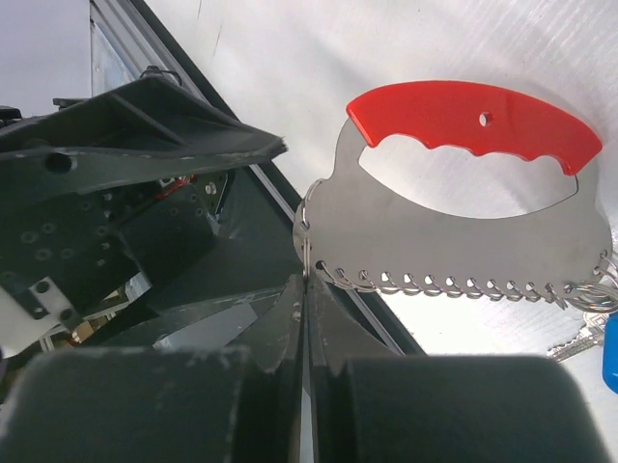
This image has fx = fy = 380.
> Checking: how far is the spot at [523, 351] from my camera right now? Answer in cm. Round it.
22 cm
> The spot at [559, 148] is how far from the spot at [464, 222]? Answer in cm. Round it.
5 cm
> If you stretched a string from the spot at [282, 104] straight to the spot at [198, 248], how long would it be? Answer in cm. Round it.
15 cm
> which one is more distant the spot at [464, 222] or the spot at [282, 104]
The spot at [282, 104]
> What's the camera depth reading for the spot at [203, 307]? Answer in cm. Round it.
19 cm
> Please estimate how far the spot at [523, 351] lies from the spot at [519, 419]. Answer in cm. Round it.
22 cm
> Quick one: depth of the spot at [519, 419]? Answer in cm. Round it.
3 cm
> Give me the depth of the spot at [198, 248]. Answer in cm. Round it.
23 cm
